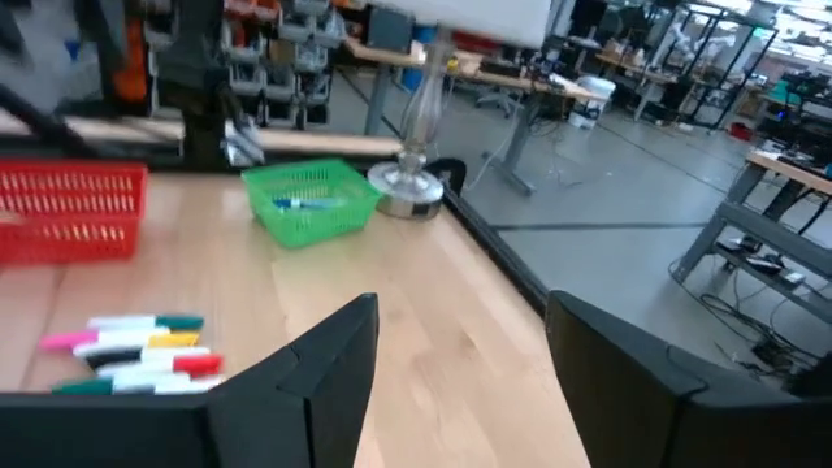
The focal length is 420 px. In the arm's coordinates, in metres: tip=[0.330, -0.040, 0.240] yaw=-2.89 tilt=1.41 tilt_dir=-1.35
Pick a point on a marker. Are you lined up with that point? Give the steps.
Marker: at (200, 365)
Going straight down, the gripper lands: below the picture
Offset right in the picture ≈ -0.145 m
Offset up in the picture ≈ 0.156 m
Picture right, in the arm's axes = (cos(yaw), sin(yaw)) = (cos(-2.89), sin(-2.89)) = (-0.969, -0.249)
Picture up, in the arm's axes = (-sin(yaw), cos(yaw)) = (0.249, -0.969)
Move = offset right × picture right + offset up × picture up = -0.145 × (-0.969, -0.249) + 0.156 × (0.249, -0.969) = (0.179, -0.115) m
New position = tip + move = (0.330, -0.040) + (0.179, -0.115) = (0.509, -0.155) m
Distance to move = √(0.179² + (-0.115)²) = 0.213 m
Lined up (within 0.02 m)? 0.213 ≥ 0.02, so no
